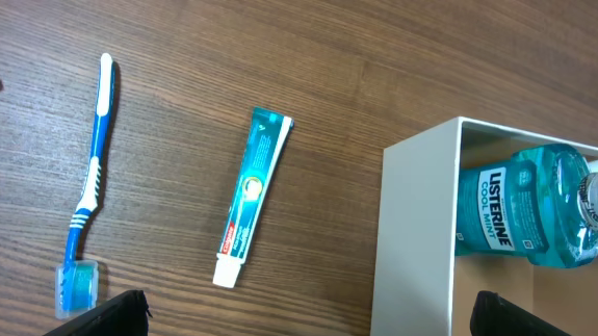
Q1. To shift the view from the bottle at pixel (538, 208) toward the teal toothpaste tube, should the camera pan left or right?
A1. Left.

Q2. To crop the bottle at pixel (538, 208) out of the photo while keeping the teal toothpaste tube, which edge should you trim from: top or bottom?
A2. Bottom.

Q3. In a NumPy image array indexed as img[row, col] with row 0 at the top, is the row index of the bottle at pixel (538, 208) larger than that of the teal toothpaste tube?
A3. Yes.

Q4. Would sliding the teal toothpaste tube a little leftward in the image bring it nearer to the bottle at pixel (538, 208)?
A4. No.

